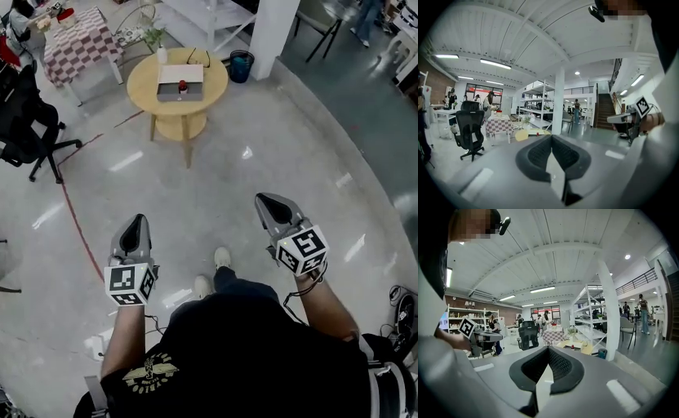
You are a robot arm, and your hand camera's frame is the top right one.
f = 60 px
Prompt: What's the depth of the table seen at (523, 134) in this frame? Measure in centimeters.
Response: Around 89.2 cm

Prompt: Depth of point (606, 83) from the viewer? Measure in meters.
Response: Around 5.474 m

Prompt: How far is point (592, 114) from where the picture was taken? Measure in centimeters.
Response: Around 282.4 cm

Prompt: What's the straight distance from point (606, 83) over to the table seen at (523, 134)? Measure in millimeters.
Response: Around 8781 mm

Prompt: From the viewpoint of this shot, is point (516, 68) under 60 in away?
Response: No

